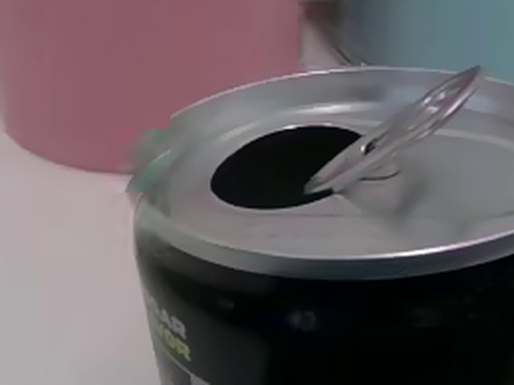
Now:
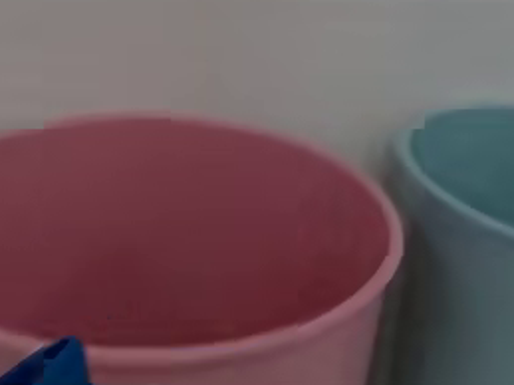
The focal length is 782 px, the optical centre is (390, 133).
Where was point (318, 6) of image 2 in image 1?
out of view
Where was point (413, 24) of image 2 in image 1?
out of view
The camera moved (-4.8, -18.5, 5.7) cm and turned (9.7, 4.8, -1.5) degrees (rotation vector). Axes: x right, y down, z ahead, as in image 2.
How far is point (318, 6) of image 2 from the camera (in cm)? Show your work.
Match in image 1: out of view, so can't triangulate
Depth by eye ~ 35.5 cm
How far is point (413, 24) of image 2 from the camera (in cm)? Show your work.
Match in image 1: out of view, so can't triangulate
Depth by eye ~ 38.0 cm
